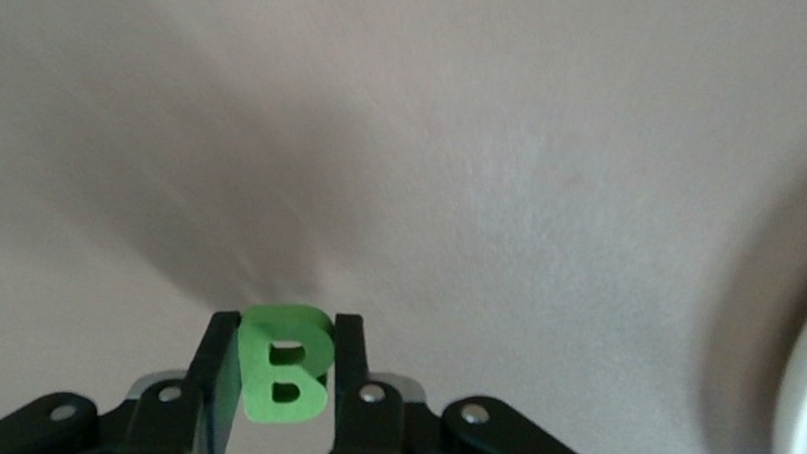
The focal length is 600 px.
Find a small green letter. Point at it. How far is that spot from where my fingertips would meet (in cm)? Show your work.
Where the fingertips would meet: at (285, 370), depth ~ 16.4 cm
Small green letter: at (285, 339), depth ~ 15.1 cm
Ahead = object depth - fingertip depth = 15.1 - 16.4 = -1.3 cm
Right of the fingertips ~ 0.1 cm
Down from the fingertips ~ -1.3 cm
Distance = sqrt(ahead**2 + right**2 + down**2) = sqrt((-1.3)**2 + 0.1**2 + (-1.3)**2) = 1.8 cm
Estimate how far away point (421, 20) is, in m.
0.162
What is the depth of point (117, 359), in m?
0.187
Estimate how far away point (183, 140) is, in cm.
16.9
